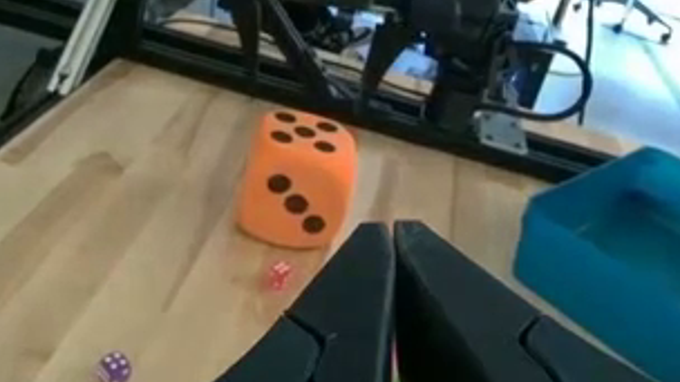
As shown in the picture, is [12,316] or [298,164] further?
[298,164]

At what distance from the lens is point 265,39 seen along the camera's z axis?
87.9 cm

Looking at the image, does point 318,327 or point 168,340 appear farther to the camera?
point 168,340

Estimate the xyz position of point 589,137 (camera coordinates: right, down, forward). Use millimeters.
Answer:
(295, -64, 862)

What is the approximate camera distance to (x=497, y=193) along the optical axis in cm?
71.8

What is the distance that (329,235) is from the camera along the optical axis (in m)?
0.557

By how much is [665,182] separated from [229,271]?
0.463 meters

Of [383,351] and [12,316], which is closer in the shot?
[383,351]

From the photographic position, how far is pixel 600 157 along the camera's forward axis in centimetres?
81.5

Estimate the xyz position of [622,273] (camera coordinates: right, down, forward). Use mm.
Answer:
(199, 58, 519)

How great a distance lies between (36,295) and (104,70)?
13.53 inches

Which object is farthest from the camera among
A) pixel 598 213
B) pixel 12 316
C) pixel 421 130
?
pixel 421 130

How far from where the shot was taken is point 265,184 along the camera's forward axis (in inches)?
21.00

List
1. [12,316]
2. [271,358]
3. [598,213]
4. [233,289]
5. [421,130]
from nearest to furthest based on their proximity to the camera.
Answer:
[271,358]
[12,316]
[233,289]
[598,213]
[421,130]

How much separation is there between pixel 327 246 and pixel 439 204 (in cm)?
14.6

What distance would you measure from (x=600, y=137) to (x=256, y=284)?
52.9cm

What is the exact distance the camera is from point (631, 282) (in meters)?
0.515

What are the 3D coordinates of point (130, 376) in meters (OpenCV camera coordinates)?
(-0.119, 0.105, 0.422)

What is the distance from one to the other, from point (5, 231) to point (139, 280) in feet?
0.328

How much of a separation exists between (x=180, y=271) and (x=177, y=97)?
10.65 inches

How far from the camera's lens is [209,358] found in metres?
0.448

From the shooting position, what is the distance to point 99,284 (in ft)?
1.562

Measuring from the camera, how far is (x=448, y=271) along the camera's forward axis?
88mm
